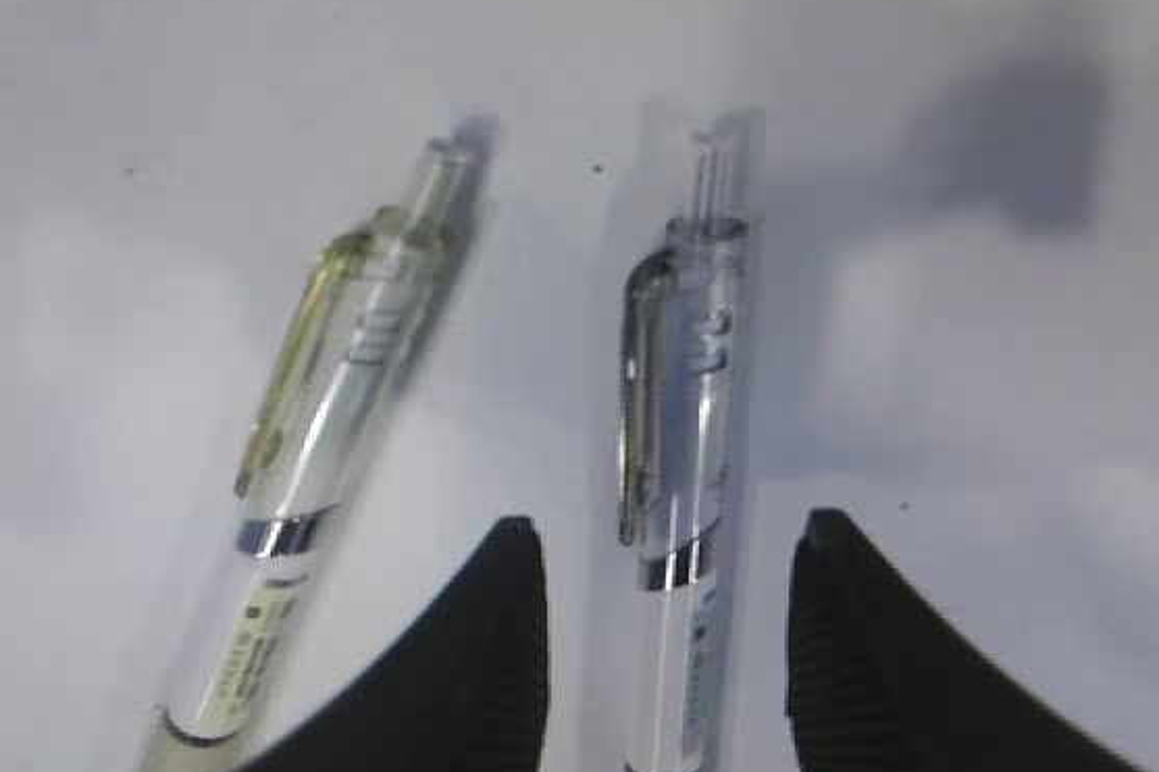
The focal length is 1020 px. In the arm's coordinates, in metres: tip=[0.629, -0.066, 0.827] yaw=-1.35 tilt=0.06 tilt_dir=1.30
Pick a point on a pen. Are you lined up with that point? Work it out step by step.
Pen: at (681, 325)
Going straight down, the gripper lands at: (664, 459)
Gap right in the image ≈ 0.002 m
Gap up in the image ≈ 0.019 m
Image right, in the arm's axes = (cos(yaw), sin(yaw)) = (cos(-1.35), sin(-1.35)) = (0.219, -0.976)
Image up, in the arm's axes = (-sin(yaw), cos(yaw)) = (0.976, 0.219)
Move = gap right × image right + gap up × image up = 0.002 × (0.219, -0.976) + 0.019 × (0.976, 0.219) = (0.019, 0.002) m
Target = tip + move = (0.629, -0.066) + (0.019, 0.002) = (0.648, -0.064) m
Distance to move = √(0.019² + 0.002²) = 0.019 m
Lined up (within 0.02 m)? 0.019 < 0.02, so yes
